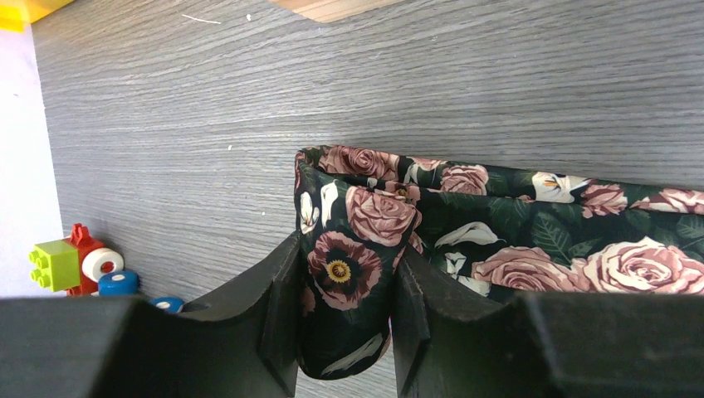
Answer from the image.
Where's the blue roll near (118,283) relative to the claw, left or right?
For the blue roll near (118,283), it's left.
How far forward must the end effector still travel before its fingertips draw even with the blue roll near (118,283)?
Looks like 4.9 cm.
